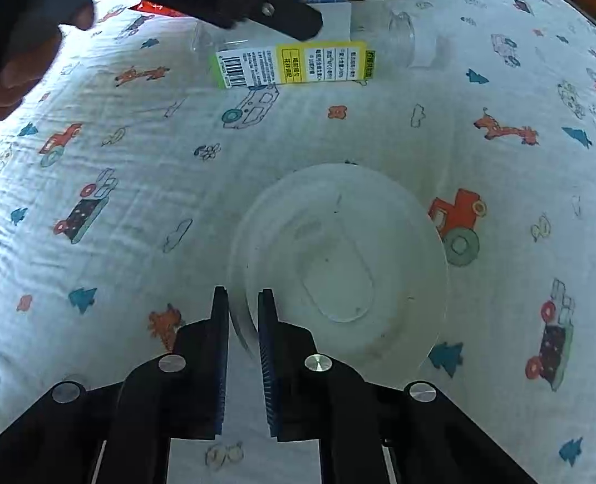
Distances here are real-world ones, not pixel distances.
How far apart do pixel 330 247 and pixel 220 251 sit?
0.06 meters

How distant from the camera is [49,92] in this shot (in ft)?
0.82

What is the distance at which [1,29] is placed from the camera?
0.08 m

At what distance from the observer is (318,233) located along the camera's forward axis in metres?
0.13

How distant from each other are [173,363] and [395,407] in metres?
0.05

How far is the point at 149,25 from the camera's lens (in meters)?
0.28

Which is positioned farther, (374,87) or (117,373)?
(374,87)

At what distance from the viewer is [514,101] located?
8.01 inches

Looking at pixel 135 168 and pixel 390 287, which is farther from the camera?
pixel 135 168

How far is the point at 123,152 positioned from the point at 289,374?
193mm

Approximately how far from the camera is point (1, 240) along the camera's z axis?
0.592 feet

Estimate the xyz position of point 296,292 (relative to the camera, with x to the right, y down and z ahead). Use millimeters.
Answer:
(0, 19, 127)

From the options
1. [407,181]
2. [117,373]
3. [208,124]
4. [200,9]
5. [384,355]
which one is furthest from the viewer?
[208,124]

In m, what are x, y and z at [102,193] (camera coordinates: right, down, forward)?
(-0.123, -0.030, 0.190)

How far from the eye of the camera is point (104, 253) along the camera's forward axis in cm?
17.2

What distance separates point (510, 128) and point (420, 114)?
2.72 inches

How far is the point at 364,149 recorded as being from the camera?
190mm

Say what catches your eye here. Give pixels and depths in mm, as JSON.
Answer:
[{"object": "white plastic lid", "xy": [346, 263], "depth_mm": 131}, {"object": "yellow-green label", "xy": [296, 68], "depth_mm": 200}]
